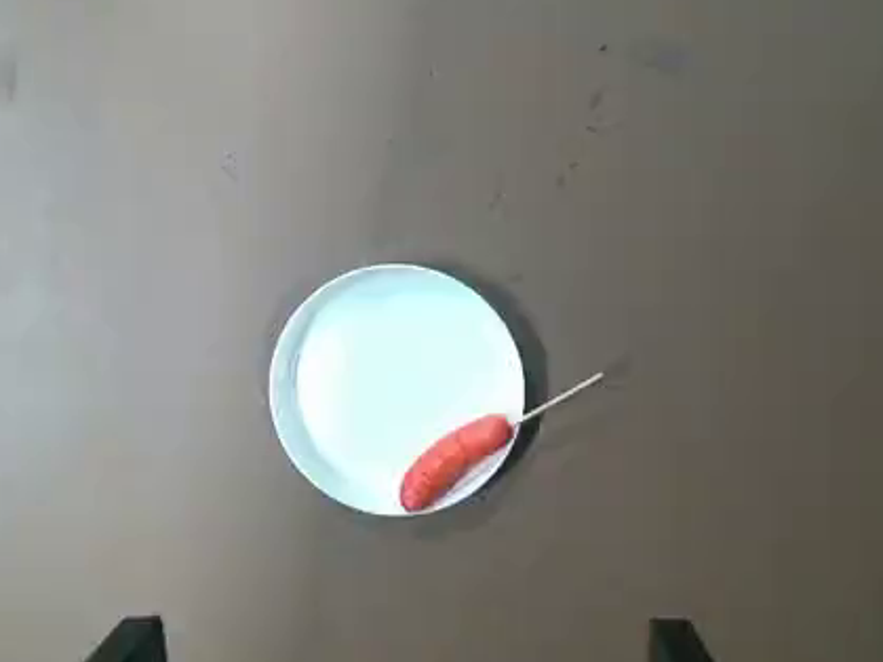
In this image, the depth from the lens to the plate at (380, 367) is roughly 593 millimeters.
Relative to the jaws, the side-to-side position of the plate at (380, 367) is 49 millimeters left.
